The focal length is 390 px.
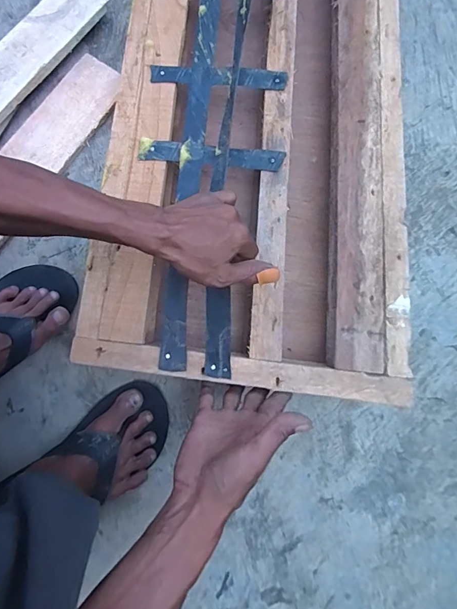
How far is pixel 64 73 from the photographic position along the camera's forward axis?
552 mm

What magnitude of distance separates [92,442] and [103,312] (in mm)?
186

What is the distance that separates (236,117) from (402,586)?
71.1 cm

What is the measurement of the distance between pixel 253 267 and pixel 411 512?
0.48 m

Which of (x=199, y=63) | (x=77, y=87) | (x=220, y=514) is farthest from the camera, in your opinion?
(x=77, y=87)

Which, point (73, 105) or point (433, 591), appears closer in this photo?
point (73, 105)

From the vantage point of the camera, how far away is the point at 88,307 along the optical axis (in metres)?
0.48

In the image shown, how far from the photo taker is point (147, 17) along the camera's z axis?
494mm

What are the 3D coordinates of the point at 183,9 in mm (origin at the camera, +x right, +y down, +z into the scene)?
(-67, -450, 503)

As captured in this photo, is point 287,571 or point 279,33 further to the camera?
point 287,571

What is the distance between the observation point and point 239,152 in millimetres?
501

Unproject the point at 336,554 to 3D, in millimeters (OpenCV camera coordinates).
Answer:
(140, 327, 672)

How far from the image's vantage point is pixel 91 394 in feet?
1.99

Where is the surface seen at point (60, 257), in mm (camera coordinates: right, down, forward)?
(-266, -79, 589)

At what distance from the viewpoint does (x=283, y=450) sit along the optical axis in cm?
65.8

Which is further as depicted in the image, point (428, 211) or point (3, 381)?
point (428, 211)

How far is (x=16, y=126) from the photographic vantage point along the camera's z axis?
0.55m

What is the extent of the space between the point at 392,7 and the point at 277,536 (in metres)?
0.78

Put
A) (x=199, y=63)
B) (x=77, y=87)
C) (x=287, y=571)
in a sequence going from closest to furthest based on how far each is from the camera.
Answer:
1. (x=199, y=63)
2. (x=77, y=87)
3. (x=287, y=571)

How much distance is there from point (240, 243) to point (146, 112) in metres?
0.26

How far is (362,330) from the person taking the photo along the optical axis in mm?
514

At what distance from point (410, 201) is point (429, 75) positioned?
0.23m

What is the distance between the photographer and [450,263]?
685 mm
